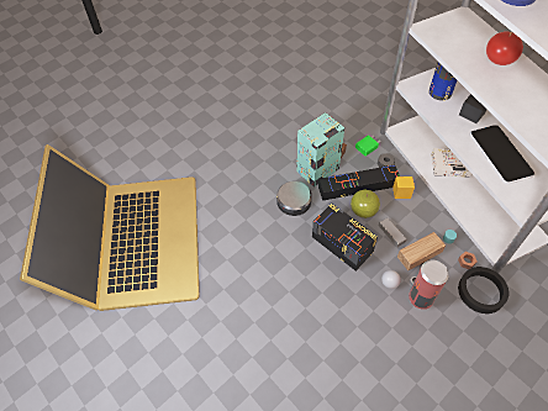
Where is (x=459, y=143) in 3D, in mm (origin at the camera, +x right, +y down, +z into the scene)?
(407, -136, 1138)

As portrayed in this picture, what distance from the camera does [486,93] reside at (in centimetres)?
98.7

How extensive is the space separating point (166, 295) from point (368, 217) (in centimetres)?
49.8

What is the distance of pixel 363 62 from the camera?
154.6 centimetres

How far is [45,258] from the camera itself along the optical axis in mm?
1035

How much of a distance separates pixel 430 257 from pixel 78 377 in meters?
0.79

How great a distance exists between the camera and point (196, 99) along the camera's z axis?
1478 millimetres

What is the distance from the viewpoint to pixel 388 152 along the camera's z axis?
1.36m

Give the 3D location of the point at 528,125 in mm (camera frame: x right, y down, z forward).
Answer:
(461, -146, 941)

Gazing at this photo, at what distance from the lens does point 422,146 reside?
1352 millimetres

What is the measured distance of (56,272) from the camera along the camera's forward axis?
3.447 feet

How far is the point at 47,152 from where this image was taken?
3.737ft

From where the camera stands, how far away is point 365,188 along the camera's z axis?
1.27m

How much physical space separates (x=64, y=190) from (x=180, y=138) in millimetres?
363

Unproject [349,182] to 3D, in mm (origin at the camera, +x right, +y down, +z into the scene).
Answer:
(185, -58, 1264)

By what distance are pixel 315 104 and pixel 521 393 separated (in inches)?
33.50

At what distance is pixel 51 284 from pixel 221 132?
60.2 cm
